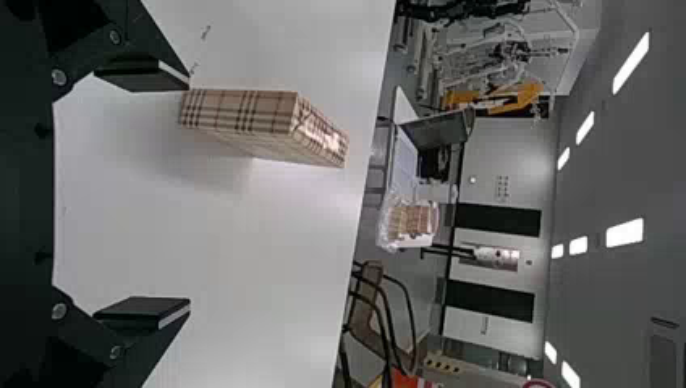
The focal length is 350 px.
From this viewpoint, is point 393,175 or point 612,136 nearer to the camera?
point 393,175

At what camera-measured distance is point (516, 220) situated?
617.0 cm

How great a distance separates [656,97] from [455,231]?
3555mm

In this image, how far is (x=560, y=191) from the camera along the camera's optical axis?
596.7 cm

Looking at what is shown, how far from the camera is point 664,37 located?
11.869 feet

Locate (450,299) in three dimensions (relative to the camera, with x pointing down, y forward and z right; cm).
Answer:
(197.6, 644.2, 188.8)

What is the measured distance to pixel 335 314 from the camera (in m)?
0.61

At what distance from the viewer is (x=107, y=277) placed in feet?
0.75

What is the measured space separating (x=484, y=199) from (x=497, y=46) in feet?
9.58

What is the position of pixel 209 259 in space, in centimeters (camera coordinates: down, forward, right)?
(6.0, 31.3, -12.4)

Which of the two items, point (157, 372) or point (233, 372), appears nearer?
point (157, 372)

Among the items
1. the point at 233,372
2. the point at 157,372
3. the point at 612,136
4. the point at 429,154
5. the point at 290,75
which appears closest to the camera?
the point at 157,372

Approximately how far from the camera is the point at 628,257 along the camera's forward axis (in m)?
3.77

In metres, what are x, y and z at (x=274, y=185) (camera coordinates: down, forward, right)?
(-0.009, 0.400, -0.084)

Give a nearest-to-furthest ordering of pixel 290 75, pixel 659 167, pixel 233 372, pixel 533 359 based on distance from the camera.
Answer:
pixel 233 372 < pixel 290 75 < pixel 659 167 < pixel 533 359

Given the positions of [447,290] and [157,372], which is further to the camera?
[447,290]

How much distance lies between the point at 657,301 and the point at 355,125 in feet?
13.11

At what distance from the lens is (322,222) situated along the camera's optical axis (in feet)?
1.72

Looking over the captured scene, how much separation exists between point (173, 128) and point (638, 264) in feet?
15.11

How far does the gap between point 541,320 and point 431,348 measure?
6.382ft

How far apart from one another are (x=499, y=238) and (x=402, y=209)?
558.7 centimetres

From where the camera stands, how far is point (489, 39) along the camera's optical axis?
165.46 inches

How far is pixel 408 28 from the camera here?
3426 mm
